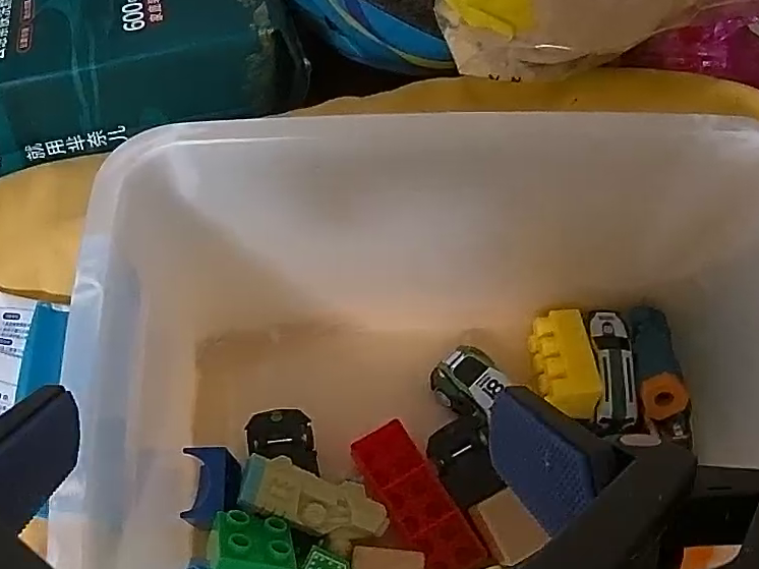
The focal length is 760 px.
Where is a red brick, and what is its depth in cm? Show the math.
Pixel: (412, 487)
Edges: (391, 523), (444, 487)
Apparent span = √((444 - 391)² + (523 - 487)²) = 64 px
Real span ≈ 2.7 cm
Distance = focal length · real span / apparent span = 760 · 2.7 / 64 = 32.1 cm
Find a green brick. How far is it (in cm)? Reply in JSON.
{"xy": [251, 553], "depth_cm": 27.6}
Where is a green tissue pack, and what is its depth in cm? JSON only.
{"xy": [71, 74], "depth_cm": 37.6}
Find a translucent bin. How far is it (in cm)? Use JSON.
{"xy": [448, 156], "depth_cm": 27.1}
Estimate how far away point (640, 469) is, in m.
0.090
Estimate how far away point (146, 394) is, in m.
0.261
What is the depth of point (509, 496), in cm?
28.3
